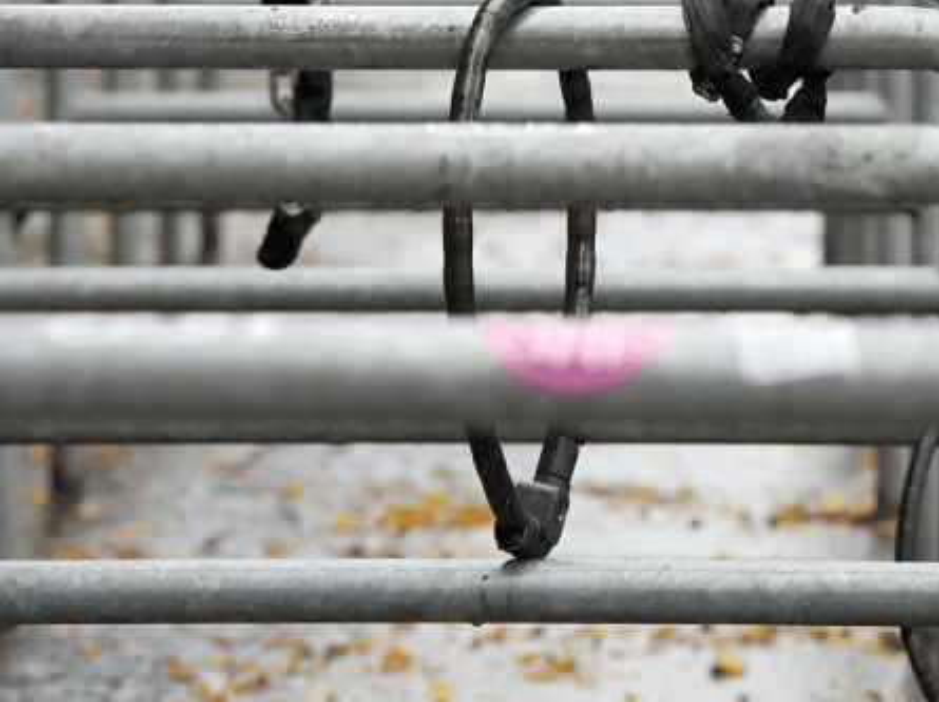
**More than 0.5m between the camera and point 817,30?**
yes

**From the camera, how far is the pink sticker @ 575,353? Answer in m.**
~0.775m

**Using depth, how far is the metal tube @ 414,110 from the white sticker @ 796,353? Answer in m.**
~0.987m

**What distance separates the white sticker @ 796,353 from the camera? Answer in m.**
~0.771m

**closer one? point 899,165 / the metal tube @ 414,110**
point 899,165

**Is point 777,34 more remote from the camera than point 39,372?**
yes

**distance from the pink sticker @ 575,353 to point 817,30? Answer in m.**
~0.282m

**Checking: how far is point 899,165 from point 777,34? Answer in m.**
~0.175m

